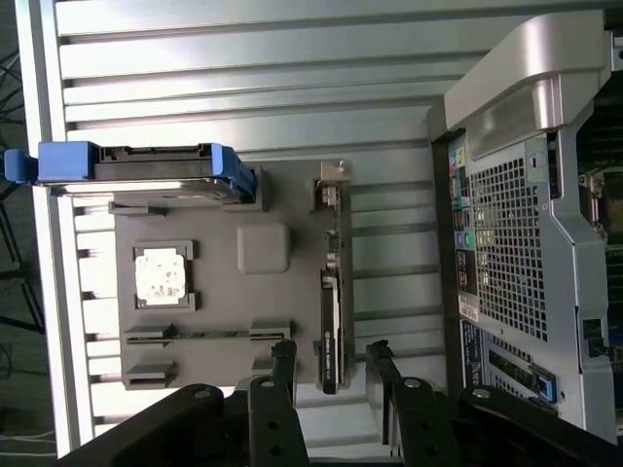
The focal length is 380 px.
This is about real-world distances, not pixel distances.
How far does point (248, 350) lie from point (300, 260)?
0.097m

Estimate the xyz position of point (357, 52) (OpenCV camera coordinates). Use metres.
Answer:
(0.044, -0.174, 0.356)

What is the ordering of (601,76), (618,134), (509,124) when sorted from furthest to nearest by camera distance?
(618,134) > (509,124) > (601,76)

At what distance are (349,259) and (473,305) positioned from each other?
0.365 feet

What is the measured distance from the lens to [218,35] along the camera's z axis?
356 millimetres

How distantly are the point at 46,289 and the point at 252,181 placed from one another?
0.757 feet

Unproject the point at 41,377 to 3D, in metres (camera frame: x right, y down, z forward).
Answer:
(-0.855, 0.444, 1.204)

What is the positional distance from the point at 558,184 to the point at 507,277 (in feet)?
0.251

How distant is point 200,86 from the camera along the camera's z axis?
35.7cm

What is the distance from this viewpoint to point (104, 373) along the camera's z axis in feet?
1.190

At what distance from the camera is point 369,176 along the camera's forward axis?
1.179 ft

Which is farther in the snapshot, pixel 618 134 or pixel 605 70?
pixel 618 134

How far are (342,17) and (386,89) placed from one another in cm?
8.0

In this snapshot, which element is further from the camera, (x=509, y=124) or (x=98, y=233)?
(x=98, y=233)

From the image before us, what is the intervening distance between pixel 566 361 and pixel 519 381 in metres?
0.088

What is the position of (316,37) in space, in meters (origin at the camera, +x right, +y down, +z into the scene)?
(0.006, -0.188, 0.355)

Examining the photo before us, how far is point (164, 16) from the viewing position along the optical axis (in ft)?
1.164

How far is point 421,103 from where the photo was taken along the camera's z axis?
14.07 inches

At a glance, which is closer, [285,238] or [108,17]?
[285,238]

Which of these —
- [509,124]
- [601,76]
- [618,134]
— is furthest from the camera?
[618,134]

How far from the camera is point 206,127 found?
0.358 metres

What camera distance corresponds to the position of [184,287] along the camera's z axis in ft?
1.111

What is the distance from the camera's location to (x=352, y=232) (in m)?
0.361
